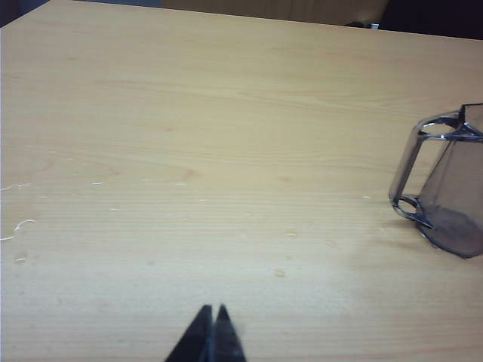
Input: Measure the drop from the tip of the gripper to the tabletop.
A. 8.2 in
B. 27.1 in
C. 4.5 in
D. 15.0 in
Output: C. 4.5 in
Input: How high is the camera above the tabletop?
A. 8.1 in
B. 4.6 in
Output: A. 8.1 in
